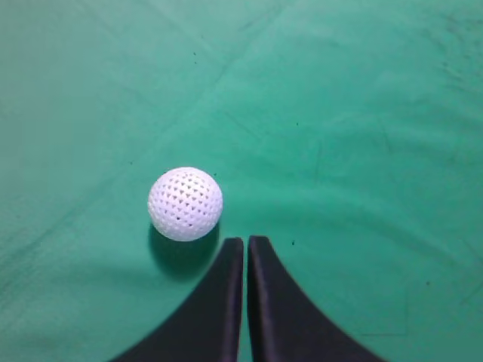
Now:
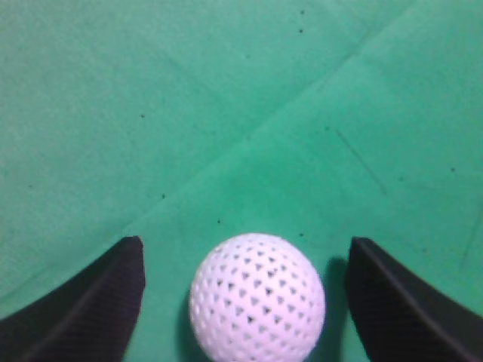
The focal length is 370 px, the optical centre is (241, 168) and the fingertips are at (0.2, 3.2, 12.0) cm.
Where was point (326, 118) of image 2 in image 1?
[217, 106]
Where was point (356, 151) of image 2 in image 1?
[238, 121]
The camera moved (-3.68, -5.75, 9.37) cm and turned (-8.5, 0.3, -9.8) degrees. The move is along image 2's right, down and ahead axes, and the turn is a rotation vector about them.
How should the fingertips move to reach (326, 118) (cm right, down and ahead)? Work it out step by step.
Same point in image 1: (217, 106)
Lens distortion: small
Corrected for the turn = (217, 106) rotated by (8.5, -0.3, 9.8) degrees = (230, 44)
Disparity in x = 230 - 326 = -96 px
Pixels from centre = 230 - 241 = -11 px
Depth = (focal length * move right - pixels from centre * move ahead) / disparity = (370 * (-3.68) - (-11) * 9.37) / (-96) = (-1361.6 - (-103.07)) / (-96) = -1258.53 / (-96) = 13.1 cm
Right of the camera = (x - centre x) * depth / focal length = (326 - 241) * 13.1 / 370 = 3.0 cm
Down from the camera = (y - centre y) * depth / focal length = (118 - 168) * 13.1 / 370 = -1.8 cm
Offset = (right, down, depth) - fingertips = (3.0, -1.8, 13.1) - (0.2, 3.2, 12.0) = (2.8, -5.0, 1.1) cm
Between the fingers? no
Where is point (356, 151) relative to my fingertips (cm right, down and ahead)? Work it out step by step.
Same point in image 1: (238, 121)
Lens distortion: small
Corrected for the turn = (238, 121) rotated by (8.5, -0.3, 9.8) degrees = (249, 64)
Disparity in x = 249 - 356 = -107 px
Pixels from centre = 249 - 241 = 8 px
Depth = (focal length * move right - pixels from centre * move ahead) / disparity = (370 * (-3.68) - 8 * 9.37) / (-107) = (-1361.6 - 74.96) / (-107) = -1436.56 / (-107) = 13.4 cm
Right of the camera = (x - centre x) * depth / focal length = (356 - 241) * 13.4 / 370 = 4.2 cm
Down from the camera = (y - centre y) * depth / focal length = (151 - 168) * 13.4 / 370 = -0.6 cm
Offset = (right, down, depth) - fingertips = (4.2, -0.6, 13.4) - (0.2, 3.2, 12.0) = (4.0, -3.8, 1.4) cm
Between the fingers? no
